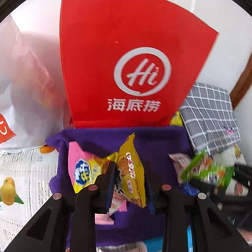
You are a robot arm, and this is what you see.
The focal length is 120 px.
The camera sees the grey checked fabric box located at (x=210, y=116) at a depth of 29.6 cm.
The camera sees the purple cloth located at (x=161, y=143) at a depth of 26.2 cm.
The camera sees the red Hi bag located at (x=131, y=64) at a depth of 14.1 cm.
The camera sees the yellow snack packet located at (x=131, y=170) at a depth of 9.1 cm.
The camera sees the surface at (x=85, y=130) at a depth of 21.7 cm.
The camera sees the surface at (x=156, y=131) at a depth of 25.2 cm.
